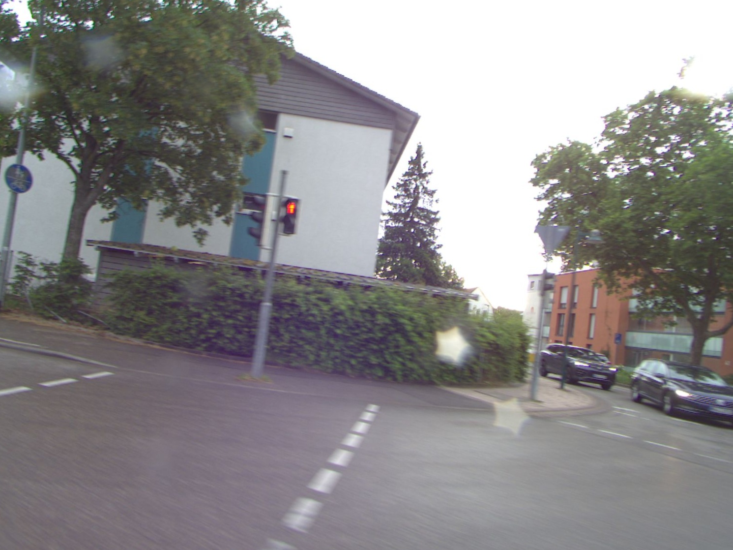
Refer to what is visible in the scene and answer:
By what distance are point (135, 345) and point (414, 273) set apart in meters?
29.4

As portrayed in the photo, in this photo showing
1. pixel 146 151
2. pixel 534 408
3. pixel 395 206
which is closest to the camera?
pixel 534 408

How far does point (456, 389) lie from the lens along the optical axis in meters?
11.1

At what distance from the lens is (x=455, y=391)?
10.9m

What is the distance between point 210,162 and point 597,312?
142ft

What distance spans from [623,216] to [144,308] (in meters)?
20.3

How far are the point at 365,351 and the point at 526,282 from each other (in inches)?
2825

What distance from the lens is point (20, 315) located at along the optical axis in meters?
9.97

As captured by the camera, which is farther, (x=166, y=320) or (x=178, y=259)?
(x=178, y=259)

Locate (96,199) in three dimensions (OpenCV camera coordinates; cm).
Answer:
(-642, -171, 1128)

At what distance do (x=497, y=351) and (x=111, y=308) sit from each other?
390 inches

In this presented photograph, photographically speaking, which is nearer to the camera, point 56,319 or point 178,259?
point 56,319

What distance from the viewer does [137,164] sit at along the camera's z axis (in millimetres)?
11910

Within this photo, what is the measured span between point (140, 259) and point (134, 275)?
0.42 metres

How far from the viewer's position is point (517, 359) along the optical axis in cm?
1476

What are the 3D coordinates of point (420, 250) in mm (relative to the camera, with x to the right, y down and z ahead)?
(4301, -1857, 39398)

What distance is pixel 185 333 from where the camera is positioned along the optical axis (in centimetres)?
958

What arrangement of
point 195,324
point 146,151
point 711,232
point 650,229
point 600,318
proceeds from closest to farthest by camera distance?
1. point 195,324
2. point 146,151
3. point 711,232
4. point 650,229
5. point 600,318

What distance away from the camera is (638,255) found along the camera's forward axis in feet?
77.4

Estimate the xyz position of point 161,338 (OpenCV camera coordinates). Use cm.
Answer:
(-414, 122, 958)

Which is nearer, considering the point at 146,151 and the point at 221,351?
the point at 221,351

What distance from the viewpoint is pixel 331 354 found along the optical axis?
10.2 meters

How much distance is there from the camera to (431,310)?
1149cm
